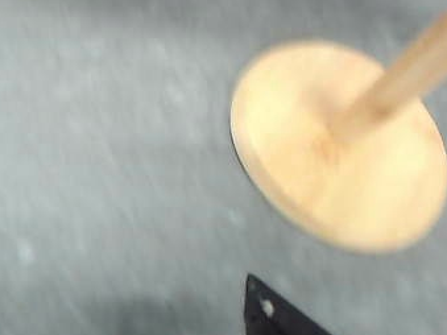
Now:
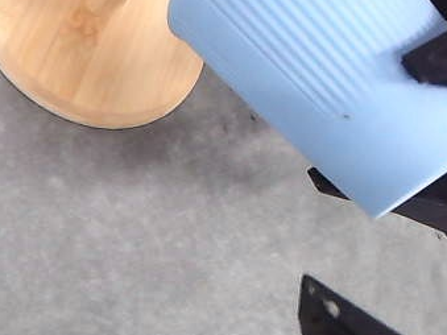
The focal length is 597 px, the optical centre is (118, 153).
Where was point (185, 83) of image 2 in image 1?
[421, 223]
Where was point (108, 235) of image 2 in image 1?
out of view
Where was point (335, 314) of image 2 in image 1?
on the gripper
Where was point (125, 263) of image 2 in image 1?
out of view
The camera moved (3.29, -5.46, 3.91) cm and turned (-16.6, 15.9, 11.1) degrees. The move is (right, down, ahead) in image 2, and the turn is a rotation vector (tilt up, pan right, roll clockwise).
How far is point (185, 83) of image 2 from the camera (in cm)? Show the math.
Match in image 1: (421, 223)
Lens distortion: small
With the camera's turn undone = (421, 223) rotated by (16.6, -15.9, -11.1) degrees = (229, 10)
Parallax in y = 10 - 83 = -73 px
Pixels from centre = 10 - 153 = -143 px
Depth = (focal length · move down - pixels from centre · move ahead) / parallax = (597 · (-5.46) - (-143) · 3.91) / (-73) = (-3259.62 - (-559.13)) / (-73) = -2700.49 / (-73) = 37.0 cm
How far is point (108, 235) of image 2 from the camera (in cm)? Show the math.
Match in image 1: out of view, so can't triangulate
Depth ≈ 32.8 cm
